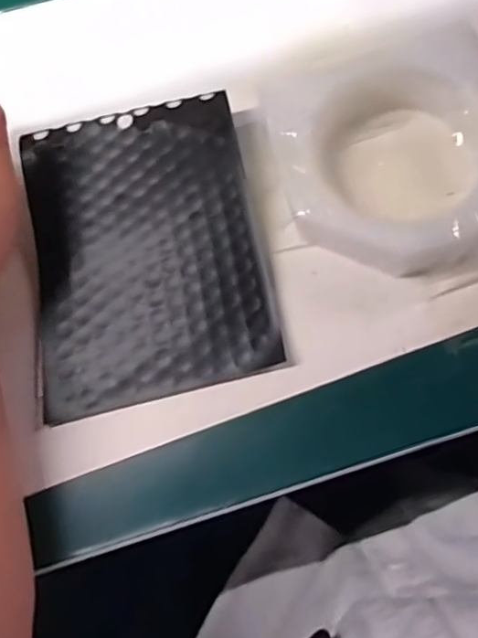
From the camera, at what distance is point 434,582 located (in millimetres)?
362

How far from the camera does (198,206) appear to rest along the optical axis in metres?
0.35

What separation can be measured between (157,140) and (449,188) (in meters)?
0.18

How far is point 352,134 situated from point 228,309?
0.13m

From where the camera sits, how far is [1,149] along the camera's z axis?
0.32 metres

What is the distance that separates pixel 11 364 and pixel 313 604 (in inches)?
9.19

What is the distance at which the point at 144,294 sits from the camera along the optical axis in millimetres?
349

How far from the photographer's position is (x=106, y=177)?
0.35 m

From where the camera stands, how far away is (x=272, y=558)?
429mm

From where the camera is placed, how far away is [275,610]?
41.7cm

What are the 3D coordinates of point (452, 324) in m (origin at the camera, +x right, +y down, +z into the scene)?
(0.120, 0.001, 0.322)

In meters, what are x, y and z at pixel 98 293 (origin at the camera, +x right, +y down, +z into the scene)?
(-0.082, -0.019, 0.354)

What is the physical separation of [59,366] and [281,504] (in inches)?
7.47

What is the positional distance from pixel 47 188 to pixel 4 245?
0.06 metres

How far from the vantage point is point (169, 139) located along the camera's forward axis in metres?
0.35

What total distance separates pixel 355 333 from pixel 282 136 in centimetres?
12.1

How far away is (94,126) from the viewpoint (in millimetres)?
355

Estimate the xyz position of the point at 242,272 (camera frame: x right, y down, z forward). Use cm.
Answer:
(0.3, -3.0, 34.0)
